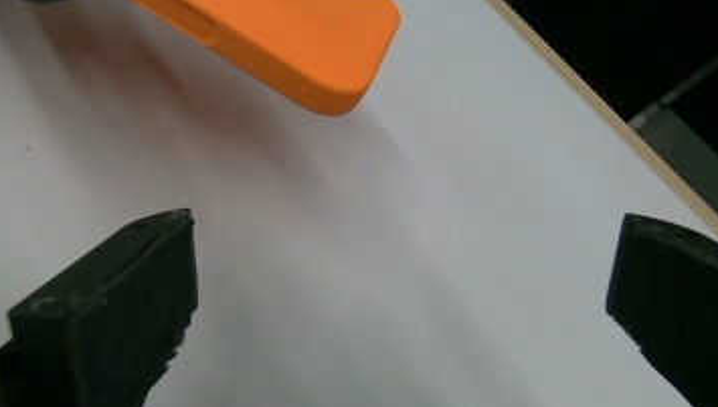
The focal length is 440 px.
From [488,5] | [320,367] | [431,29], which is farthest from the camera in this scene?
[488,5]

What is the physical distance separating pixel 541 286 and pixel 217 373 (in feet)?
0.503

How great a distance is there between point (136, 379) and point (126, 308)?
0.012 metres

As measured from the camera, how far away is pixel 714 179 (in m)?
1.323

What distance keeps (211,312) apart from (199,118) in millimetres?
83

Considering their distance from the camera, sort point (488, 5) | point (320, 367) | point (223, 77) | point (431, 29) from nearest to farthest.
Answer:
1. point (320, 367)
2. point (223, 77)
3. point (431, 29)
4. point (488, 5)

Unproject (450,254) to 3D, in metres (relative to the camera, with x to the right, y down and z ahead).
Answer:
(0.041, 0.023, 0.198)

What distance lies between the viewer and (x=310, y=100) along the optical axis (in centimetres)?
11.8

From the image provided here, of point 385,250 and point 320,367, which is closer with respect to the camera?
point 320,367

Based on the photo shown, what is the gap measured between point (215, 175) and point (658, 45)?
138.9 centimetres

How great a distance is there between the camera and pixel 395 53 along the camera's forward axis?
274 millimetres

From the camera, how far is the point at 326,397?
0.463 feet

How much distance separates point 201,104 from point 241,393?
0.117 m

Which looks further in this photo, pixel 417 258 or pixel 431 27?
pixel 431 27

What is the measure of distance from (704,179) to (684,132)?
15.5 cm

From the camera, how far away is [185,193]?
159 millimetres

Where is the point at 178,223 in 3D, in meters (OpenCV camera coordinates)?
(-0.031, 0.003, 0.075)

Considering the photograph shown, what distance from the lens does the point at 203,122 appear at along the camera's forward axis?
180 millimetres

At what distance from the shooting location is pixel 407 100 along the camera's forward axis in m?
0.251

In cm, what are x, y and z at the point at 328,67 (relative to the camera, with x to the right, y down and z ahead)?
(-0.8, -3.7, 11.8)

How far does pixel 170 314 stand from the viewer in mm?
72

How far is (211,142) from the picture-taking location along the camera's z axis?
0.579ft

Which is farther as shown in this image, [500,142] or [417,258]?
[500,142]
